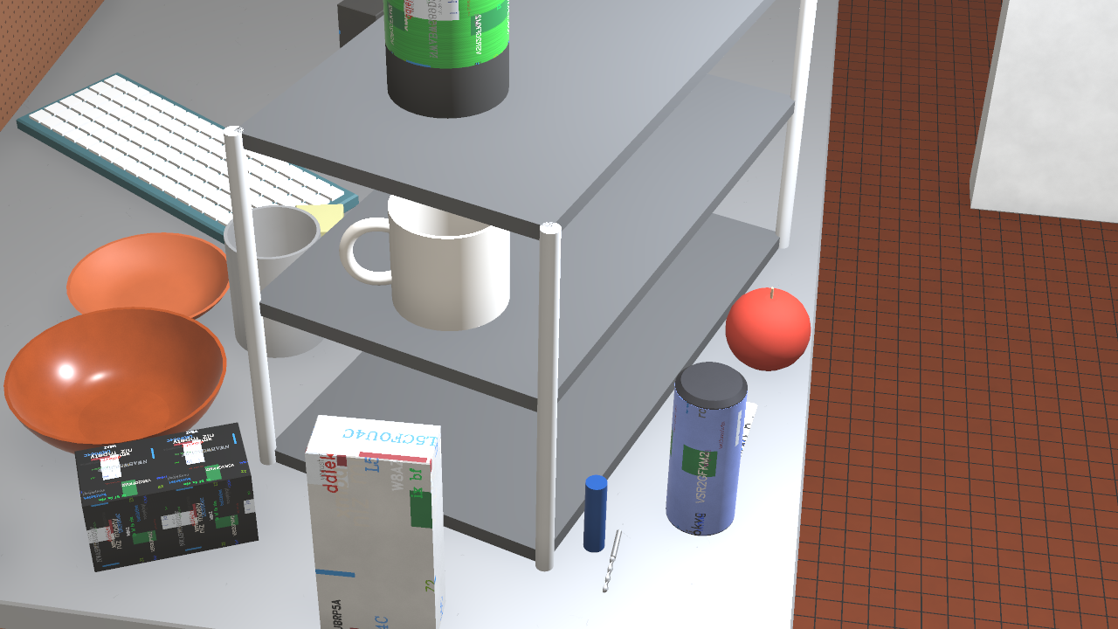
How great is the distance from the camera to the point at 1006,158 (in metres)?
2.98

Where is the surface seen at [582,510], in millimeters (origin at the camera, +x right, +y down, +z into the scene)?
(18, 151, 1374)

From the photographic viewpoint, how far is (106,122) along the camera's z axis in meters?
1.79

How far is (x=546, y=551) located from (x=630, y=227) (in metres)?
0.27

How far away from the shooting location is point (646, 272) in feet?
4.47

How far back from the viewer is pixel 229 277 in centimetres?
150.3

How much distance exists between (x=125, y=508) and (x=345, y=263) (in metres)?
0.24

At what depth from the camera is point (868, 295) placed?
2848 mm

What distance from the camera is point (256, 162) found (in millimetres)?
1739

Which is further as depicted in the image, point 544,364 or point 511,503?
point 511,503

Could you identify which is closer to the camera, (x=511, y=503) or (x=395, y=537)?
(x=395, y=537)

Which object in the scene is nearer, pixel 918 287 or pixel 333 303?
pixel 333 303

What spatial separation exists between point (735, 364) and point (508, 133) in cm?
38.1

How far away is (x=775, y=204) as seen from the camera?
1727 millimetres

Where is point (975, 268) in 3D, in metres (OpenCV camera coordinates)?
(0.680, -0.075, 2.913)

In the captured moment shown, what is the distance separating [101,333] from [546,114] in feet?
1.52

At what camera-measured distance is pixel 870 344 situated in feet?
9.01
